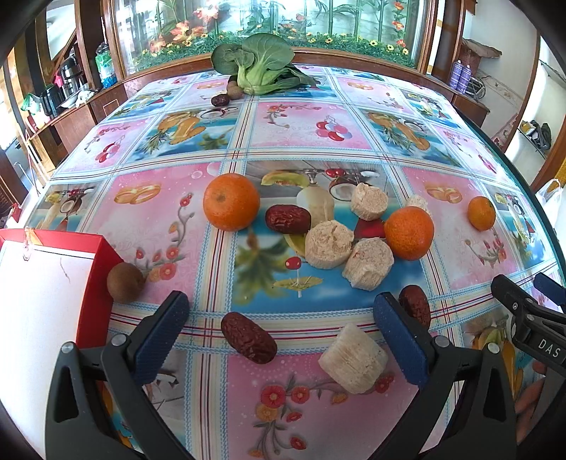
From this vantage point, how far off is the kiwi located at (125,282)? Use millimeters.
The kiwi located at (125,282) sits 91 mm from the camera.
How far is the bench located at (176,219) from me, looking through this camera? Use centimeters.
Along the camera's viewing axis, the bench located at (176,219) is 13.7 cm out.
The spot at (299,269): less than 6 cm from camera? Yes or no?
No
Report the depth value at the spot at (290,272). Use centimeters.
The depth of the spot at (290,272) is 11.7 cm.
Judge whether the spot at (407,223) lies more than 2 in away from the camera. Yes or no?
Yes
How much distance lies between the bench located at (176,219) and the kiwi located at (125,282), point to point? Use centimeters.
Measured point to point, the bench located at (176,219) and the kiwi located at (125,282) are 5.9 cm apart.
